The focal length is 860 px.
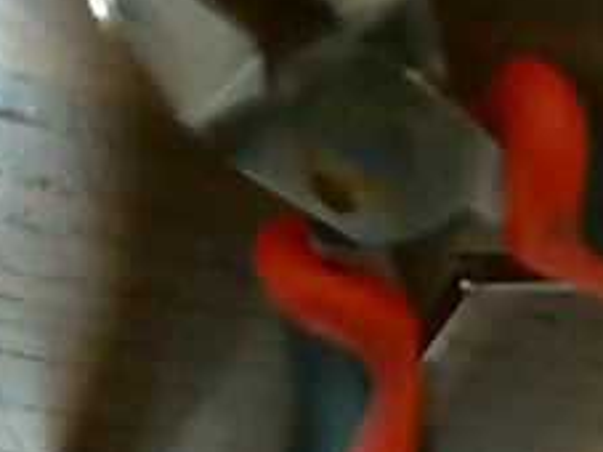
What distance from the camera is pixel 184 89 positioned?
6.1 centimetres

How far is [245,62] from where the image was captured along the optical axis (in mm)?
60

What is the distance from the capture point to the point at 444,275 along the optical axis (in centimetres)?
7.3

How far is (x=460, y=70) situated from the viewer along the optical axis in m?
0.064

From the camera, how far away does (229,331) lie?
7.8 centimetres

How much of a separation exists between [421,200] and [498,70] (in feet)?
0.036

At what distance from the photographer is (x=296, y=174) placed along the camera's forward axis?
0.211ft

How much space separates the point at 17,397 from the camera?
3.21 inches

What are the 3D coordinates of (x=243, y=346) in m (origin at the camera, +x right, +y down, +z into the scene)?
(-0.006, 0.011, 0.079)

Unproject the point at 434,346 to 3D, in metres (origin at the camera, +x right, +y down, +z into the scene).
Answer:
(0.012, 0.011, 0.079)

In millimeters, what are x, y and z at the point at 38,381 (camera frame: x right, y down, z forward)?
(-25, 15, 80)

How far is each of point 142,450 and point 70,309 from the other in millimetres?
20

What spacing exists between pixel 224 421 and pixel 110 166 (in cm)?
3.1

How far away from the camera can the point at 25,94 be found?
0.207ft

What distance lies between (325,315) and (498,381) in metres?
0.023

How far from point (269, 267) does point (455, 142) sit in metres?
0.018

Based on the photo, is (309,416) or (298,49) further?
(309,416)

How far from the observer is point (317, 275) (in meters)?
0.069

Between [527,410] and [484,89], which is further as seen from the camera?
[527,410]
